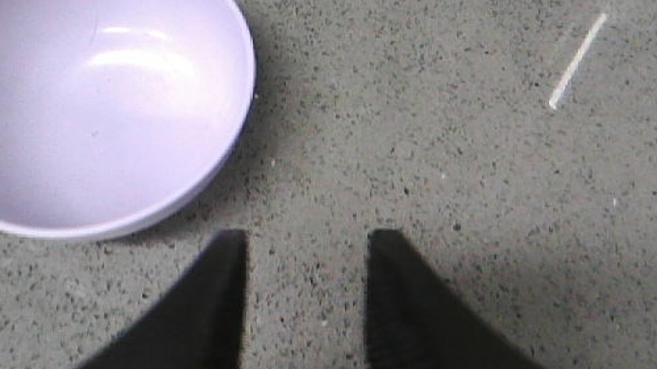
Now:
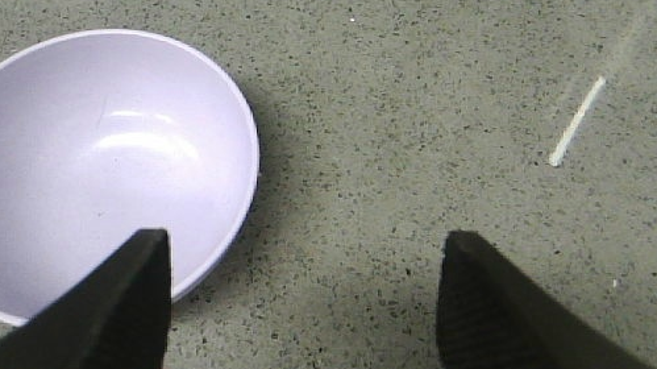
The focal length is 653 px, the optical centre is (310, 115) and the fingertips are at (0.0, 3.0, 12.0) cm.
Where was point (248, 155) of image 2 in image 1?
[245, 75]
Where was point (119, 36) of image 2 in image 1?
out of view
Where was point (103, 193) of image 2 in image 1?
[97, 111]
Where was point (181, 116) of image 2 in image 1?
[176, 34]
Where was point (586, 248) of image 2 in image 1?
[586, 167]
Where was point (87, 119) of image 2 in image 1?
[79, 35]
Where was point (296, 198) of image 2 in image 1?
[294, 119]
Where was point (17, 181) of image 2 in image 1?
[8, 97]
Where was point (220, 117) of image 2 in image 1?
[217, 36]
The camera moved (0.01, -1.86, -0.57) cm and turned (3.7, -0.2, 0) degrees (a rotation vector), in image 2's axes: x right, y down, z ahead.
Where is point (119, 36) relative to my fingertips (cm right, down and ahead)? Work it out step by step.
Match in image 1: out of view, so can't triangulate
Depth ~ 29.8 cm
Right of the camera = (x - centre x) * depth / focal length = (119 - 310) * 29.8 / 653 = -8.7 cm
Down from the camera = (y - centre y) * depth / focal length = (36 - 115) * 29.8 / 653 = -3.6 cm
Offset = (right, down, depth) - fingertips = (-8.7, -3.6, 29.8) - (0.0, 3.0, 12.0) = (-8.7, -6.6, 17.8) cm
Would closing now pinch that exact spot? no
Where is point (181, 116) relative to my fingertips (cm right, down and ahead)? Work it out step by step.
Match in image 1: (176, 34)
Lens distortion: small
With the camera's turn undone = (176, 34) rotated by (-3.7, 0.2, 0) degrees = (179, 77)
Parallax in y = 77 - 116 = -39 px
Pixels from centre = 77 - 115 = -38 px
Depth = (focal length * move down - pixels from centre * move ahead) / parallax = (653 * (-1.86) - (-38) * (-0.57)) / (-39) = (-1214.58 - 21.66) / (-39) = -1236.24 / (-39) = 31.7 cm
Right of the camera = (x - centre x) * depth / focal length = (181 - 310) * 31.7 / 653 = -6.3 cm
Down from the camera = (y - centre y) * depth / focal length = (116 - 115) * 31.7 / 653 = 0.0 cm
Offset = (right, down, depth) - fingertips = (-6.3, 0.0, 31.7) - (0.0, 3.0, 12.0) = (-6.3, -3.0, 19.7) cm
Would closing now pinch that exact spot? no
